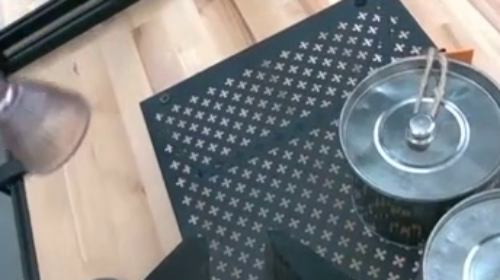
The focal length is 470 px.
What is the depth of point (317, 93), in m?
0.345
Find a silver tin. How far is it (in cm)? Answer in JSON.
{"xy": [428, 154], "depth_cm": 22.0}
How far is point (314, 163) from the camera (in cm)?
32.6
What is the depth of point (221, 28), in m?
0.580
